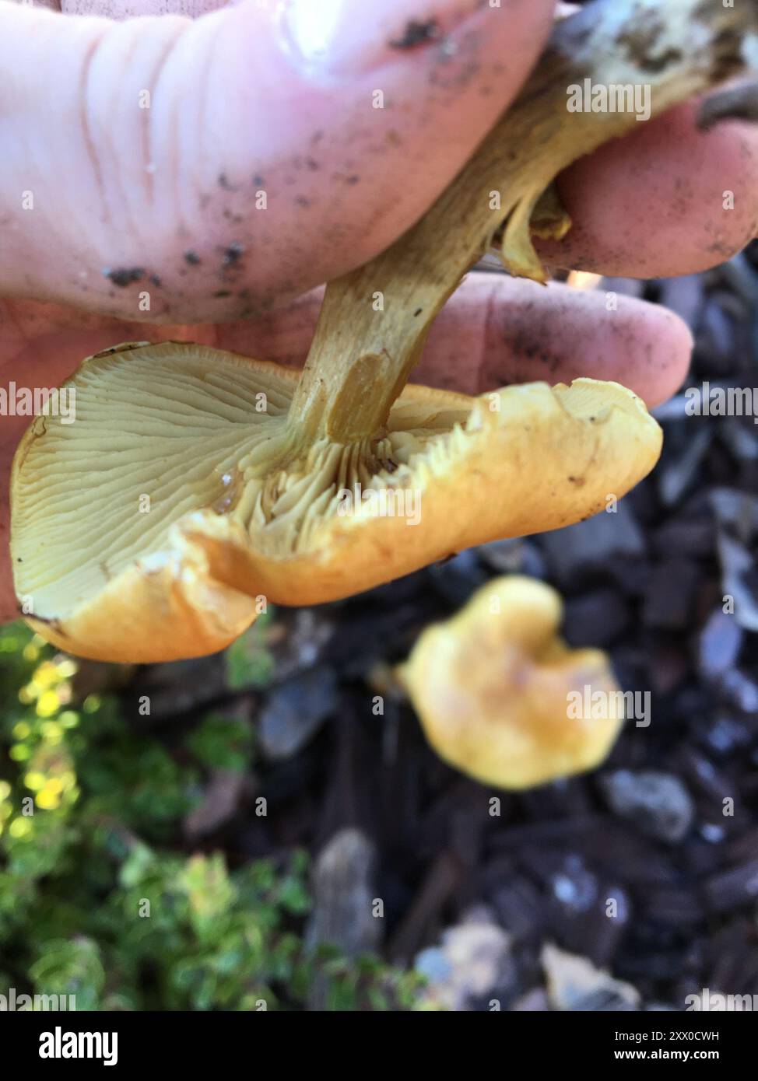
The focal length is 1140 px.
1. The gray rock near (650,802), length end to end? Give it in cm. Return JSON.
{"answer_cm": 2.4}
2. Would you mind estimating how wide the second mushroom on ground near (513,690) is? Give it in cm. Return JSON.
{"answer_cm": 5.3}
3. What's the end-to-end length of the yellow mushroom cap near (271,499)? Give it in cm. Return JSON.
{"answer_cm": 8.0}
